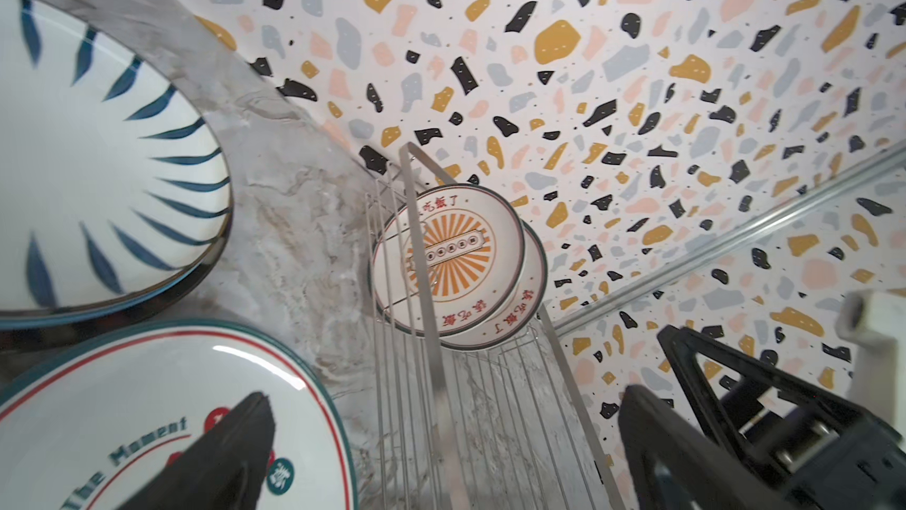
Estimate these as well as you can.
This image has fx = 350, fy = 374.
Prompt: distance camera the plate @ (90, 198)
Response: 21.0 cm.

Prompt: vertical offset of the dish rack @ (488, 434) from the tool axis in the gripper's own frame?
Response: 36.5 cm down.

Prompt: How far away does the dish rack sit from the point where this was shot?
Response: 46.5 cm.

